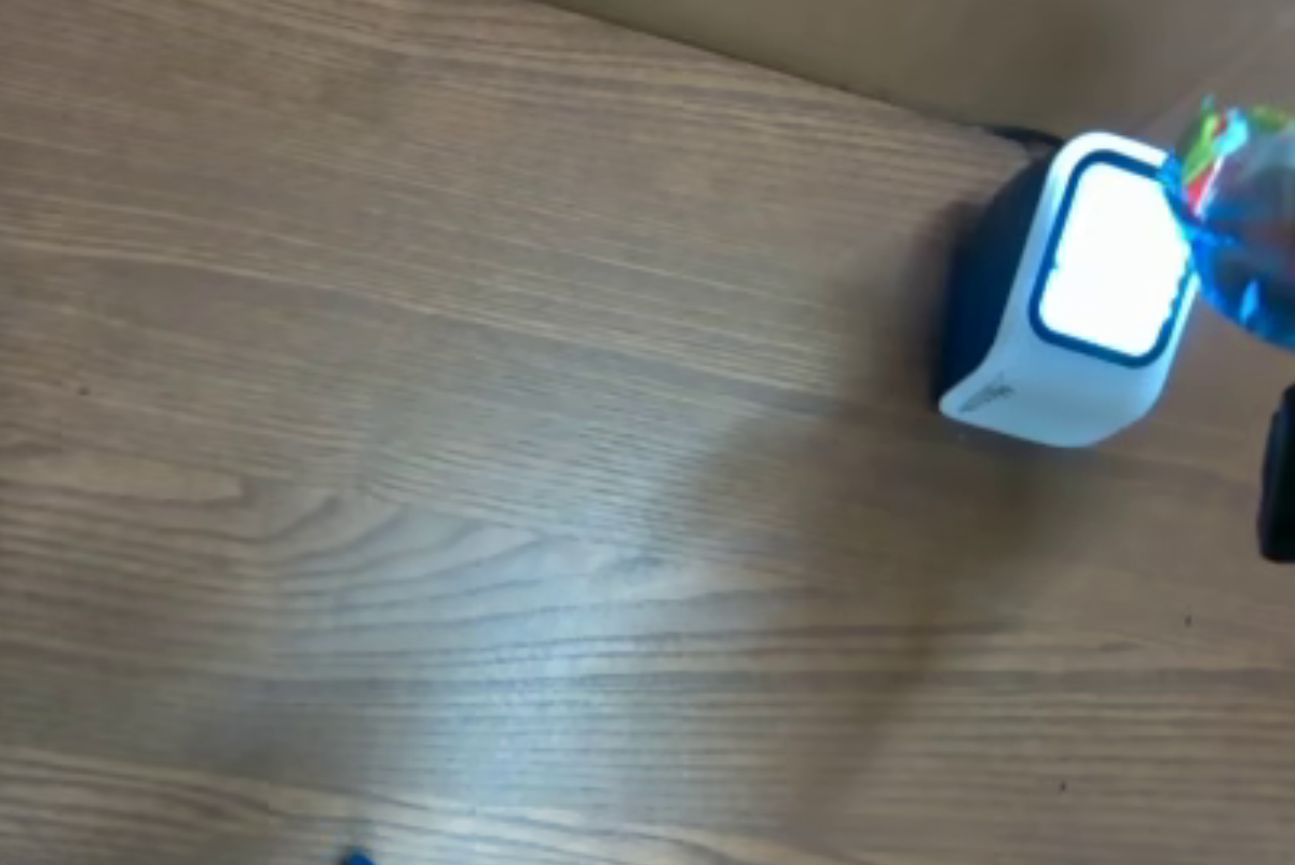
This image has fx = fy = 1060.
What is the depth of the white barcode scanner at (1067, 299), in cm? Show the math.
Physical size ≈ 13.8 cm
Opposite edges: (1033, 437), (1109, 133)
Size in pixels = √((1109 − 1033)² + (437 − 133)²) = 313 px
Depth = focal length × physical size ÷ size in pixels = 1060 × 13.8 ÷ 313 = 46.7 cm
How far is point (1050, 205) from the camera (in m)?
0.455
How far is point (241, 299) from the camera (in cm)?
45.3
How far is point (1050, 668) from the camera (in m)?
0.521
